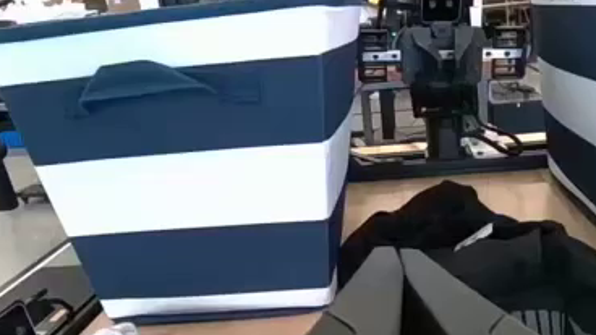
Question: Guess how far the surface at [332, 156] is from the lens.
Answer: 0.42 m.

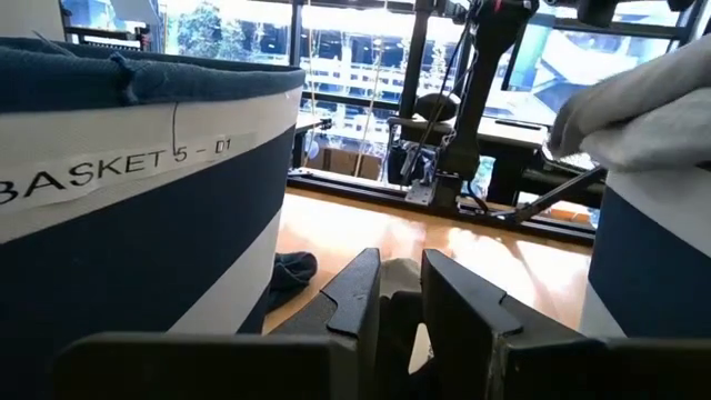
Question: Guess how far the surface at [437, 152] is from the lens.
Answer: 0.76 m.

